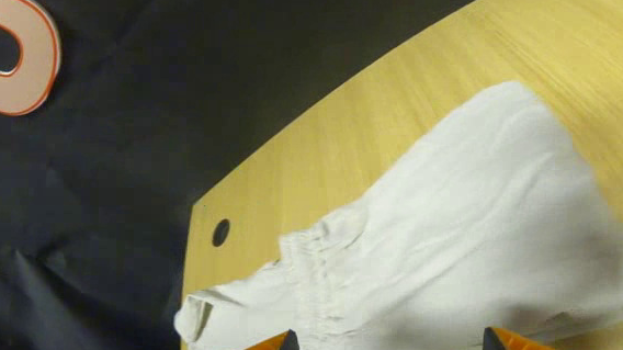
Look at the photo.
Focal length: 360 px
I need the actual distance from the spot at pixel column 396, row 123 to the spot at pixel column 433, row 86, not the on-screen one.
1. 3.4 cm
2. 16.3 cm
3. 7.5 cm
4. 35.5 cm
3.
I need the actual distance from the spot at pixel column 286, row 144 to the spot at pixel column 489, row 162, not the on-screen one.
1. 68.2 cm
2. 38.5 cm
2.
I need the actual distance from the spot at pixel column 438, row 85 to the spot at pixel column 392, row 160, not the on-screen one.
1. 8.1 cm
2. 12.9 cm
2.
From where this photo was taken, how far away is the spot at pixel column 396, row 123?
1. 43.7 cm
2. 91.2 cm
1.
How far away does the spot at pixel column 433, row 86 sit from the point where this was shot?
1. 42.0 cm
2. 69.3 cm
1.
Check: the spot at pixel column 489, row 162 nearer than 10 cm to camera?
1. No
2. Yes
1.
